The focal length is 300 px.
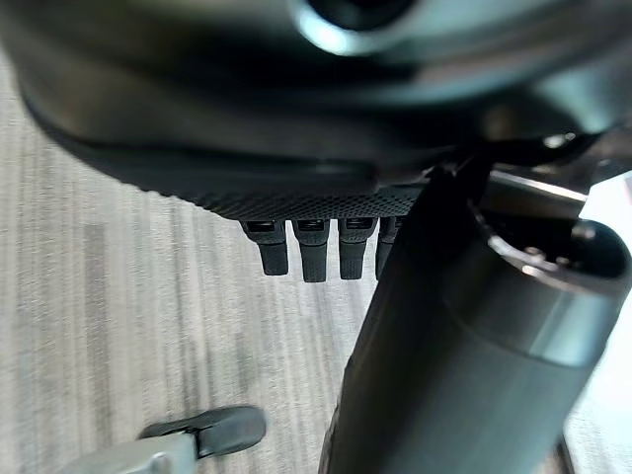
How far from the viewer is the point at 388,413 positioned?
7.5cm

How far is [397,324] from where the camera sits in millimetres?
72

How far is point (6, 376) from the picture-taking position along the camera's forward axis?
48.3 centimetres

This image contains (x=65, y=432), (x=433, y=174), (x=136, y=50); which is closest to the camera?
(x=136, y=50)

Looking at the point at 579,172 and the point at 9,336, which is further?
the point at 9,336

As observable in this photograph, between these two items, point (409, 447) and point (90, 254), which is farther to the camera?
point (90, 254)

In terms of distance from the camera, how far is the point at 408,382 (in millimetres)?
70

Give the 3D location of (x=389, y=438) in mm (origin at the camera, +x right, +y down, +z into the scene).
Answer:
(15, 48, 76)

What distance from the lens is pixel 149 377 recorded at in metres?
0.531

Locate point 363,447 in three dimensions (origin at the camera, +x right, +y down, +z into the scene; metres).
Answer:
(0.009, 0.054, 0.082)

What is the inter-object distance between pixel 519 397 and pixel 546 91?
57 millimetres

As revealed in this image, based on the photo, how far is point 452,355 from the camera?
6.3cm

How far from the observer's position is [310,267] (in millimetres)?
177

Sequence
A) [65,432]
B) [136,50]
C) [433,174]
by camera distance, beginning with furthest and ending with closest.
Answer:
[65,432], [433,174], [136,50]

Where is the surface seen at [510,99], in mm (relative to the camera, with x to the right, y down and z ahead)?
(29, -24, 49)

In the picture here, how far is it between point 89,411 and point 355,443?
2.056 feet

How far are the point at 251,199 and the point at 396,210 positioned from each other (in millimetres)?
44

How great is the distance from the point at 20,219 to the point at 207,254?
320 mm

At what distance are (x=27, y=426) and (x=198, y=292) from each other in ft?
1.093

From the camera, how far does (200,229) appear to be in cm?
59.0

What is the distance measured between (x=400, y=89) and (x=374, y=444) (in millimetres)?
83

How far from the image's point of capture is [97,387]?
513mm

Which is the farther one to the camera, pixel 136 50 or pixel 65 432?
pixel 65 432
